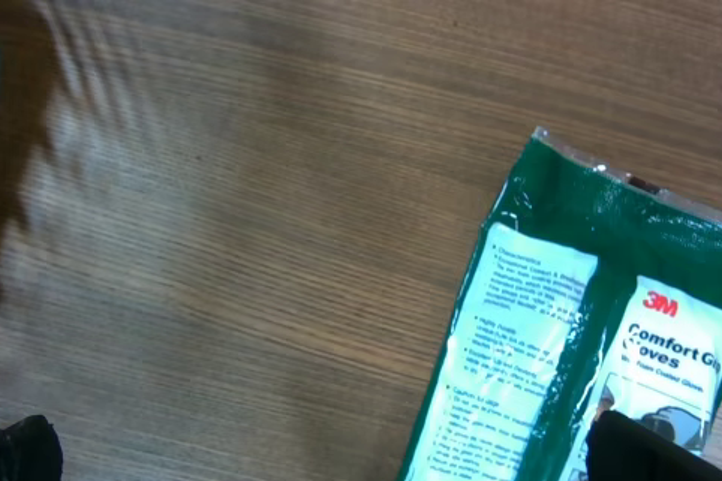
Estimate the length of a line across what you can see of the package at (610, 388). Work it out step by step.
Actual size ≈ 12.7 cm
Edges: (448, 328), (709, 426)
Size in the image = √((709 − 448)² + (426 − 328)²) = 279 px
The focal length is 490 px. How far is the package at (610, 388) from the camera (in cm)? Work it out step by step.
Distance from the camera = focal length × actual size / size in the image = 490 × 12.7 / 279 = 22.3 cm
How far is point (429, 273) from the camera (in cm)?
23.2
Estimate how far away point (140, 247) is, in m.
0.229
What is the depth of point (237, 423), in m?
0.227
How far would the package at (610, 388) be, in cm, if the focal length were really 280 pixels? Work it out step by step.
Distance from the camera = focal length × actual size / size in the image = 280 × 12.7 / 279 = 12.7 cm
